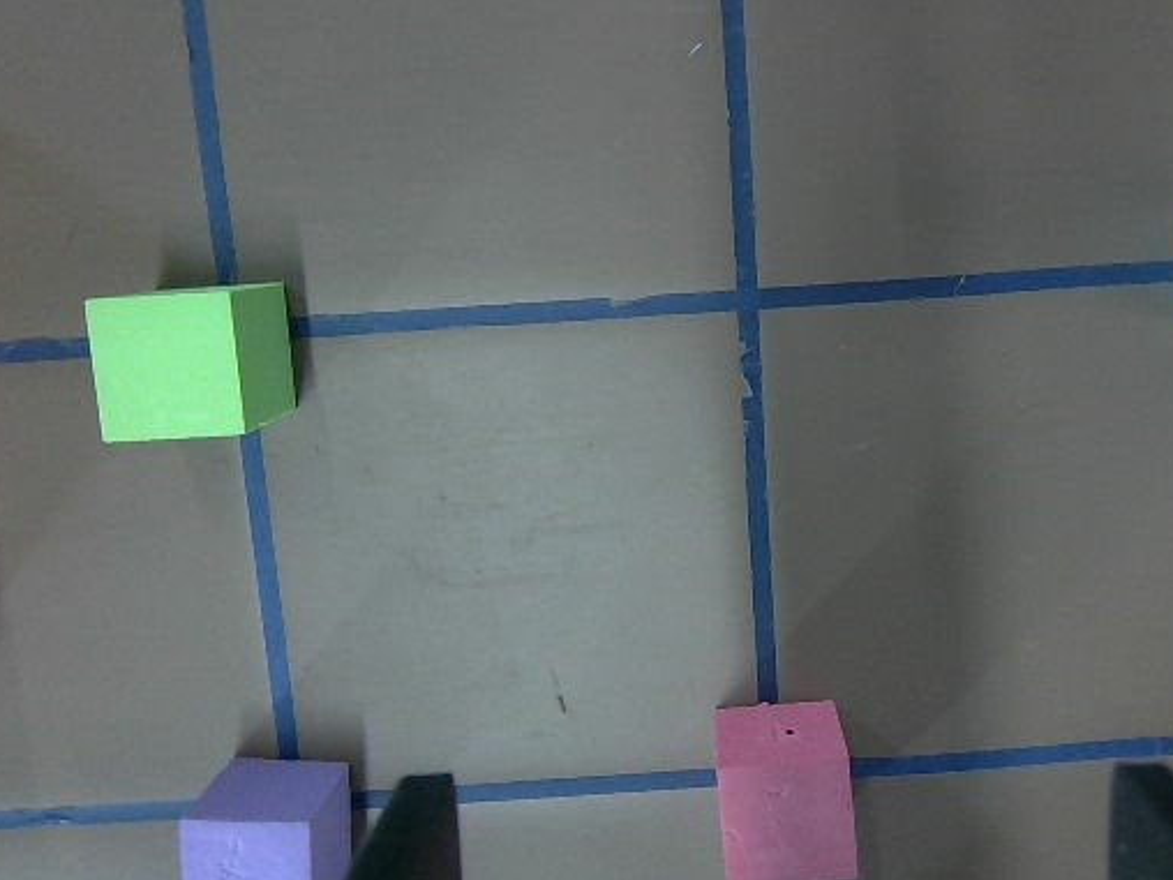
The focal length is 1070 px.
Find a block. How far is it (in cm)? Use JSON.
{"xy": [788, 830], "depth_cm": 47.9}
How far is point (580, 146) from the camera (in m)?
0.484
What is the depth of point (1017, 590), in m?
0.521
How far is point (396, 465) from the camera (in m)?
0.507
